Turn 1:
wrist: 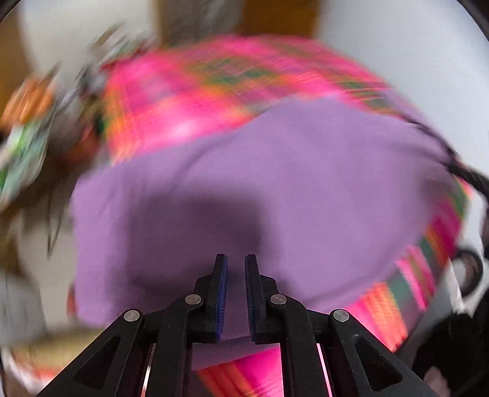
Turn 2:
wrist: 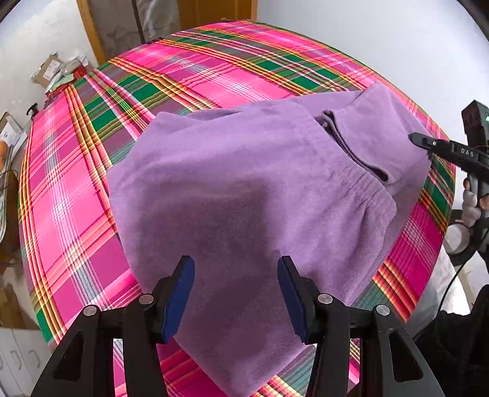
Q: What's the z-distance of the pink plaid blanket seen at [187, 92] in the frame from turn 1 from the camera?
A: 27.1 centimeters
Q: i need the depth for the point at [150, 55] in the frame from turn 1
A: 39.1 centimeters
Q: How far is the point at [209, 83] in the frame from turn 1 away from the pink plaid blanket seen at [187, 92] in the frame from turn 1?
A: 4.2 centimeters
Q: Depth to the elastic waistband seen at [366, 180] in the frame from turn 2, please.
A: 15.4 centimeters
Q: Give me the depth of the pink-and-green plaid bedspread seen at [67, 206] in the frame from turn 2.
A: 16.0 centimeters
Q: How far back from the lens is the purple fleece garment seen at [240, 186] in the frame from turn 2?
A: 14.8 centimeters
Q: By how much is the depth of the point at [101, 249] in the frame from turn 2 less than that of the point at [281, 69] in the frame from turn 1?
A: 20.1 centimeters
